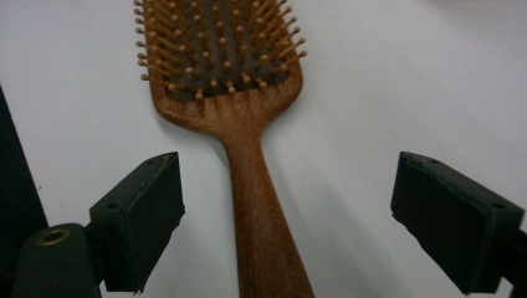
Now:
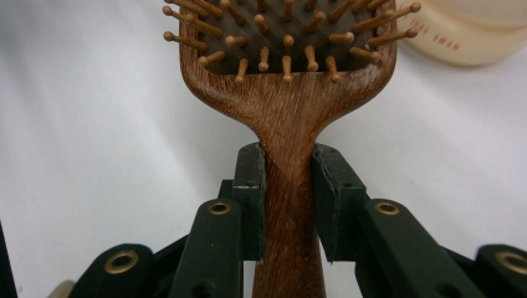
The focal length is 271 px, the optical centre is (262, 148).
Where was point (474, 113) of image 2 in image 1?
[478, 39]
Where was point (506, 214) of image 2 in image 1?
[501, 130]
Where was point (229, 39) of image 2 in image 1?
moved
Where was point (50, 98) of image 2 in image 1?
[56, 28]
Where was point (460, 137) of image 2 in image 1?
[462, 61]
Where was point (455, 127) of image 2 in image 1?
[457, 52]
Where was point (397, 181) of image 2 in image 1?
[394, 101]
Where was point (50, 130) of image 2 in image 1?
[58, 57]
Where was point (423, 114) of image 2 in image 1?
[425, 41]
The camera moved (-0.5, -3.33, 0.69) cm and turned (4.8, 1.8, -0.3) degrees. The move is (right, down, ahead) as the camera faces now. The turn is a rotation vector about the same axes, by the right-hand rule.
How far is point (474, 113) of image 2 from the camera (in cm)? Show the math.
In image 1: (478, 39)
Lens distortion: small
With the camera's turn undone = (478, 39) rotated by (-4.8, -1.8, 0.3) degrees = (459, 68)
Disparity in y = 68 − 113 = -45 px
Pixels from centre = 68 − 148 = -80 px
Depth = (focal length × move down − pixels from centre × move ahead) / disparity = (271 × (-3.33) − (-80) × 0.69) / (-45) = (-902.43 − (-55.2)) / (-45) = -847.23 / (-45) = 18.8 cm
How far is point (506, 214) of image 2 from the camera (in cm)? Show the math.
In image 1: (501, 130)
Lens distortion: small
With the camera's turn undone = (501, 130) rotated by (-4.8, -1.8, 0.3) degrees = (486, 154)
Disparity in y = 154 − 214 = -60 px
Pixels from centre = 154 − 148 = 6 px
Depth = (focal length × move down − pixels from centre × move ahead) / disparity = (271 × (-3.33) − 6 × 0.69) / (-60) = (-902.43 − 4.14) / (-60) = -906.57 / (-60) = 15.1 cm
